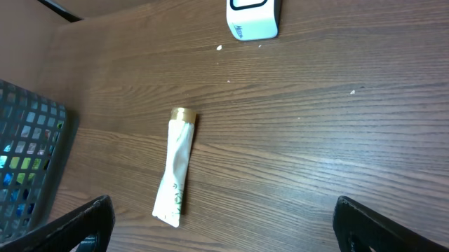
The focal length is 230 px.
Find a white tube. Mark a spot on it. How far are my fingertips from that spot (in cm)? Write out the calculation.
Where the fingertips would meet: pixel (221, 208), depth ≈ 9.5 cm
White tube: pixel (181, 124), depth ≈ 42.0 cm
Forward = object depth - fingertip depth = 42.0 - 9.5 = 32.5 cm
Right of the fingertips ≈ -7.6 cm
Down from the fingertips ≈ -3.5 cm
Distance = √(forward² + right² + down²) = √(32.5² + (-7.6)² + (-3.5)²) = 33.6 cm
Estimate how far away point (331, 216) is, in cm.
31.6
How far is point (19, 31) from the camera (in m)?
0.81
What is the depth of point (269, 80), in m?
0.41
